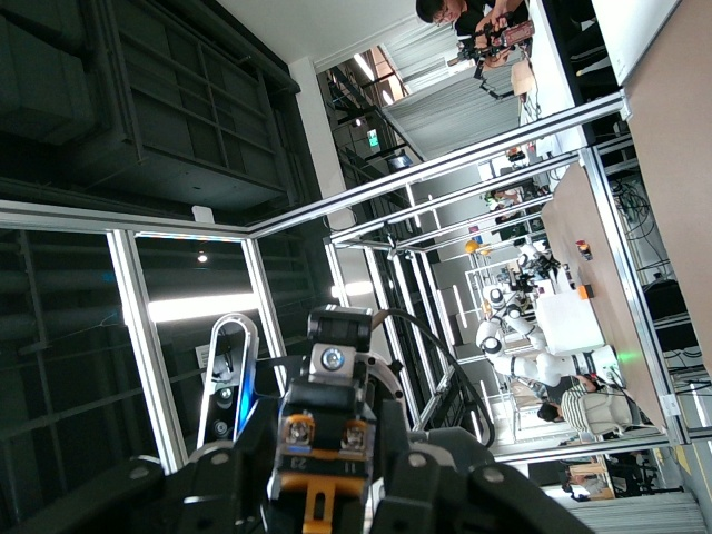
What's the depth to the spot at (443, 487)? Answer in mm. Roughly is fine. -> 110 millimetres
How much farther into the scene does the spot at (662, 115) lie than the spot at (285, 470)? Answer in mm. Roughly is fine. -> 754 millimetres
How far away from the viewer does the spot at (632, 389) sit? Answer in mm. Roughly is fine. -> 2101 millimetres
